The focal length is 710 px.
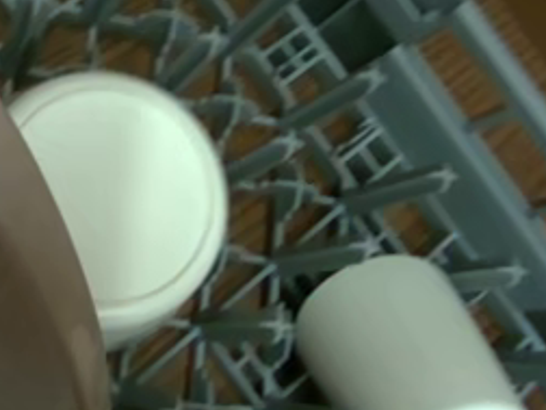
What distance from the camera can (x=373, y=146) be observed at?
41.9 centimetres

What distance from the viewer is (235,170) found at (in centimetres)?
32.9

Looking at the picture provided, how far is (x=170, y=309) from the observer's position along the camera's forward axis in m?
0.266

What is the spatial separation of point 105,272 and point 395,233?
21.2 cm

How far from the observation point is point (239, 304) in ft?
1.189

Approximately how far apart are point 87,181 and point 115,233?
2.2 centimetres

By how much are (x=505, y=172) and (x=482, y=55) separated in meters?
0.071

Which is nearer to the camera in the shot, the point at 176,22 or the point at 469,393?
the point at 469,393

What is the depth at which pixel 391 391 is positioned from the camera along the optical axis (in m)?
0.291

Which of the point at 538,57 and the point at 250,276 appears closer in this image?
the point at 250,276

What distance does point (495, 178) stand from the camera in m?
0.386

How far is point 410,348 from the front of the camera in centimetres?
29.9

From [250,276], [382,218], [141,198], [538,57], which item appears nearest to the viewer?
[141,198]

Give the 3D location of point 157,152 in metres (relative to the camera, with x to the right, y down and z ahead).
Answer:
(-0.044, -0.020, 0.267)

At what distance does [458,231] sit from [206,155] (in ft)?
0.638

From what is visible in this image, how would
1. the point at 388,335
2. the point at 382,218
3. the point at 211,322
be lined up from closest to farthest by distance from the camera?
1. the point at 388,335
2. the point at 211,322
3. the point at 382,218

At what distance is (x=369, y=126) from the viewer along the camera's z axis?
0.410 metres

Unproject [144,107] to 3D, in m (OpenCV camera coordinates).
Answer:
(-0.049, -0.037, 0.266)

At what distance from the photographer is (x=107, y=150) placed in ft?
0.842

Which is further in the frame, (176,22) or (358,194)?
(358,194)

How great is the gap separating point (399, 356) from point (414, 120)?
143 millimetres

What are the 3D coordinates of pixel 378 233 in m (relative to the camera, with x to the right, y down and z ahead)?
(0.054, 0.015, 0.405)

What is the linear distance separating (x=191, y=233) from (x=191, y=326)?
0.282 feet
